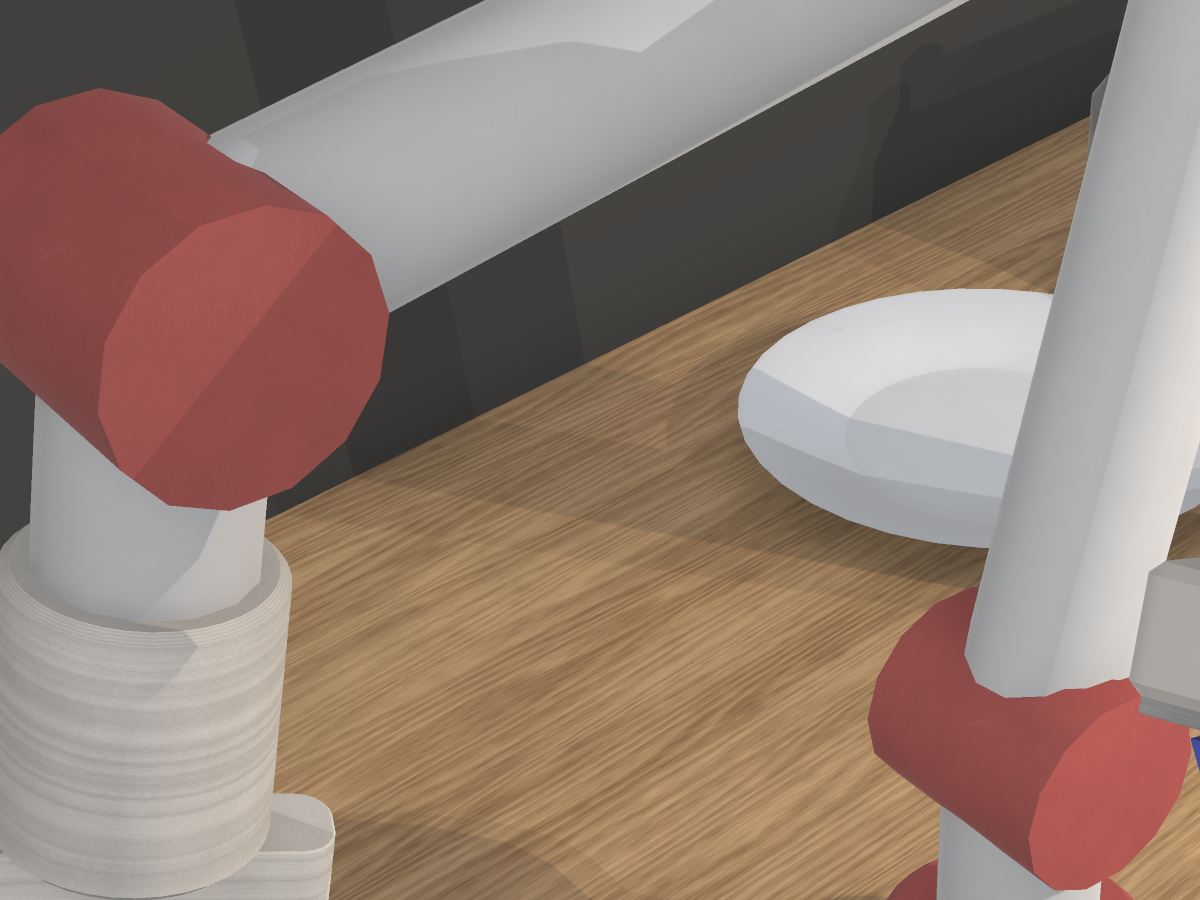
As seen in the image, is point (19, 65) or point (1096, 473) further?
point (19, 65)

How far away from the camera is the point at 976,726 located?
892 millimetres

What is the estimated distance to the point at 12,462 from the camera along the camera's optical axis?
1.150 m

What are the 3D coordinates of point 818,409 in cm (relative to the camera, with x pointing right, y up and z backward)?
(10.3, 1.9, -131.7)

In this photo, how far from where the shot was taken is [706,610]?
119.4 cm

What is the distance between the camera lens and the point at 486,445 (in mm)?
1315

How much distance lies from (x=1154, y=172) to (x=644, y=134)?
217 mm

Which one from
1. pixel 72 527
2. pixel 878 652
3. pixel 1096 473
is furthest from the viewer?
pixel 878 652

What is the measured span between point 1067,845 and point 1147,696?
29.5 cm

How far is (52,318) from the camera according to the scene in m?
0.599

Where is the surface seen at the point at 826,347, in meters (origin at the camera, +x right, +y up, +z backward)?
(0.110, 0.050, -1.354)

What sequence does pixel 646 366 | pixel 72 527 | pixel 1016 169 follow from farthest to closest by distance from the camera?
pixel 1016 169 > pixel 646 366 > pixel 72 527

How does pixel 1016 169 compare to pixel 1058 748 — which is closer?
pixel 1058 748

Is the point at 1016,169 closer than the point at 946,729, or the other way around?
the point at 946,729

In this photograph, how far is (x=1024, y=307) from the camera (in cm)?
137.8

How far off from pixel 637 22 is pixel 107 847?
232 millimetres

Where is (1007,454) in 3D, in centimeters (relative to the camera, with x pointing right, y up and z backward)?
(18.8, -0.2, -128.7)

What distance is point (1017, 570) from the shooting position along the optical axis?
87.9 centimetres

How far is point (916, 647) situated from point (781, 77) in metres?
0.284

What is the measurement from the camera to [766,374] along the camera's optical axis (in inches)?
52.21

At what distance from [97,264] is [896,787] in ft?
1.871

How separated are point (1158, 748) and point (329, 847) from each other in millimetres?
317

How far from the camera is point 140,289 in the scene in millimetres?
580
